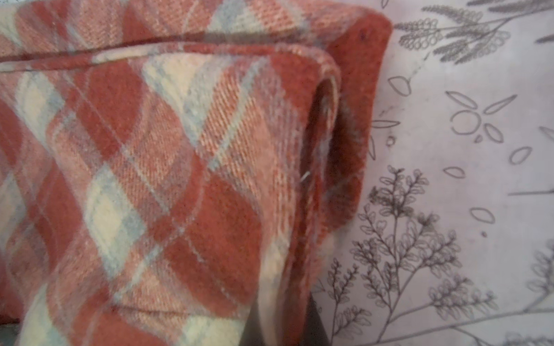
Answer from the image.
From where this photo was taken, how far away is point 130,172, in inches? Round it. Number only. 4
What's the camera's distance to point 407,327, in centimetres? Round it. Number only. 9
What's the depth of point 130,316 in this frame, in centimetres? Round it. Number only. 11
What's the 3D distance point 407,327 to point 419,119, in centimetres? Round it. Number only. 7
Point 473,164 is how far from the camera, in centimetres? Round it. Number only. 8
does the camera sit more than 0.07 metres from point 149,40 yes
